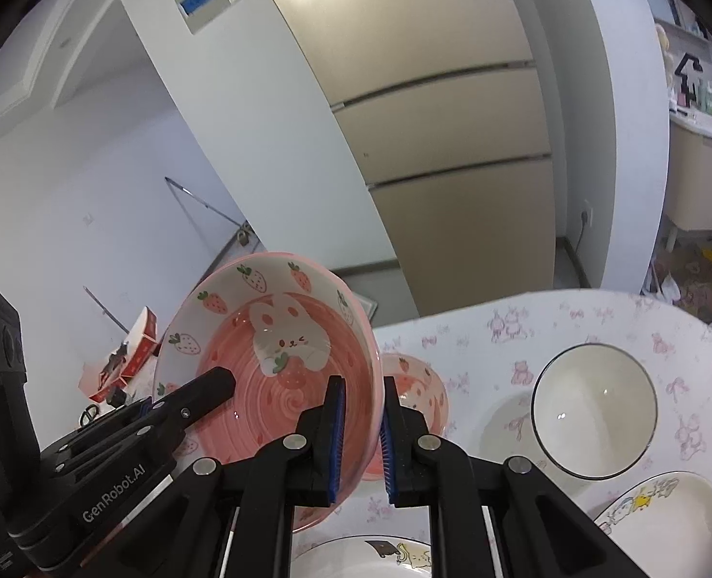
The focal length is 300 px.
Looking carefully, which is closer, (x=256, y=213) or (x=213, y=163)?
(x=213, y=163)

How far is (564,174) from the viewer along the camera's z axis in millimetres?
1014

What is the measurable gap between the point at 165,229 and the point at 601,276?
3.03 metres

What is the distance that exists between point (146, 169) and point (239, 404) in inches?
112.91

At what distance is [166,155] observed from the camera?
7.248ft

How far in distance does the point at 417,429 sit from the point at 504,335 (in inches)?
10.35

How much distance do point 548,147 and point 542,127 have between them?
0.06 meters

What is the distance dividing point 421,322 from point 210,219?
9.561 feet

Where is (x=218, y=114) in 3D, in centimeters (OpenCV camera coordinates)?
(-67.0, -86.7, 115.5)

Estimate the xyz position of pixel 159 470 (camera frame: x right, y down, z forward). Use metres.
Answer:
(-0.072, 0.064, 0.074)

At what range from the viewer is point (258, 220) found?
5.272ft

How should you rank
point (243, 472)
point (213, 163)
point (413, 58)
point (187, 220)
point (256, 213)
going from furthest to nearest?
point (187, 220) > point (256, 213) > point (213, 163) > point (413, 58) > point (243, 472)

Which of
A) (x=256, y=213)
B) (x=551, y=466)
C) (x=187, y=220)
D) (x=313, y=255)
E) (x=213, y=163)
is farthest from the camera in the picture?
(x=187, y=220)

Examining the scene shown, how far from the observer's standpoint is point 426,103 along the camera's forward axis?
577 millimetres

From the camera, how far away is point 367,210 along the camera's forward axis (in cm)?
143.1

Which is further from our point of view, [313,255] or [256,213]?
[313,255]

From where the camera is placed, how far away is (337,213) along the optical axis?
4.857ft

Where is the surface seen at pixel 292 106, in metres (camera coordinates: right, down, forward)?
(-0.277, -0.802, 1.103)

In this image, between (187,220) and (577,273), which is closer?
(577,273)

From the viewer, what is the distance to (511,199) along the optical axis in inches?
27.15

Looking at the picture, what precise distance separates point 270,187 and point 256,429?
147.5 centimetres

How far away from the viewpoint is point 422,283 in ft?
3.26

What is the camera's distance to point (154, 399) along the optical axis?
119mm
